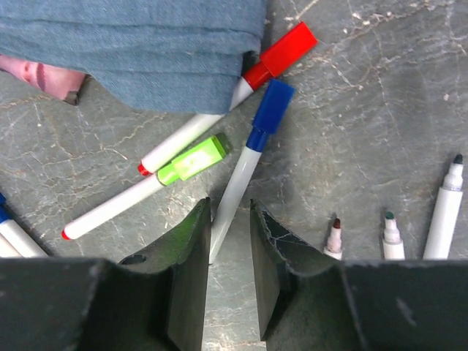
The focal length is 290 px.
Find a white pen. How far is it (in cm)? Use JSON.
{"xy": [449, 197], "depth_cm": 13.1}
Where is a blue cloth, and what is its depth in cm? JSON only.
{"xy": [166, 55], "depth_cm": 11.4}
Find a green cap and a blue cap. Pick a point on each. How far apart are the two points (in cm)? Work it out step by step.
Green cap: pixel (208, 153), depth ≈ 13.6 cm
Blue cap: pixel (278, 95), depth ≈ 12.7 cm
Offset in the image plane ≈ 4.1 cm
Depth offset = 13.6 - 12.7 = 0.9 cm
Total distance = sqrt(offset in the image plane^2 + depth offset^2) = sqrt(4.1^2 + 0.9^2) = 4.2 cm
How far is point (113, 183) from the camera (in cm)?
16.0
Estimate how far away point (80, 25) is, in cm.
10.8
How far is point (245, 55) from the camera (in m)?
0.133
